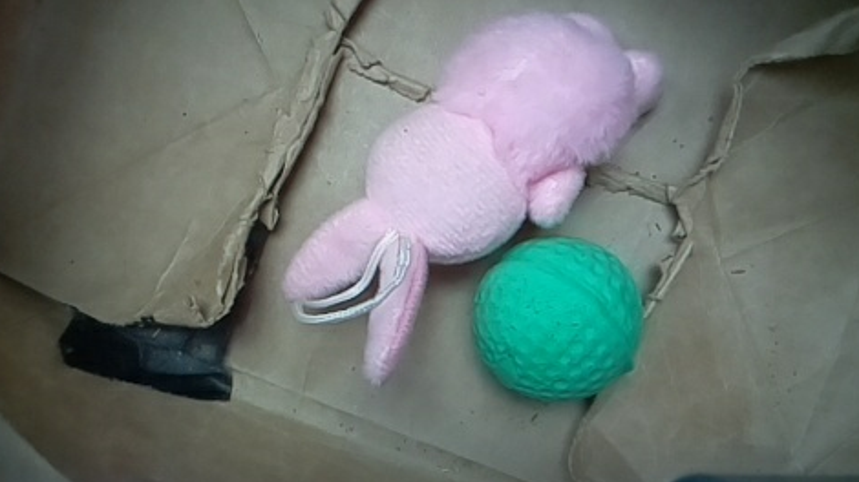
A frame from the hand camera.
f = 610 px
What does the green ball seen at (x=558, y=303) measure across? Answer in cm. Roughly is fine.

4 centimetres

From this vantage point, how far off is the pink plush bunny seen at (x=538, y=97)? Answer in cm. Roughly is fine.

12 centimetres

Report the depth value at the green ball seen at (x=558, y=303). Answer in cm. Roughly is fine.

13 centimetres

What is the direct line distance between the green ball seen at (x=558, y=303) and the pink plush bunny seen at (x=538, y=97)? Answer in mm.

43 millimetres

